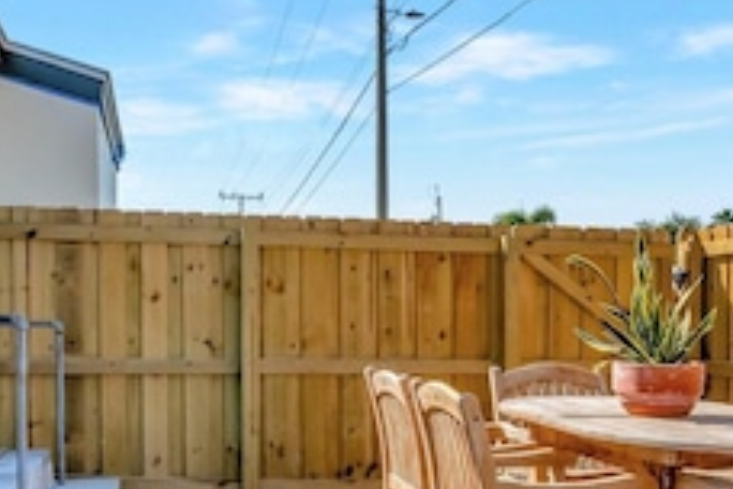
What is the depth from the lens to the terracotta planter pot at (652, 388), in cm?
347.5
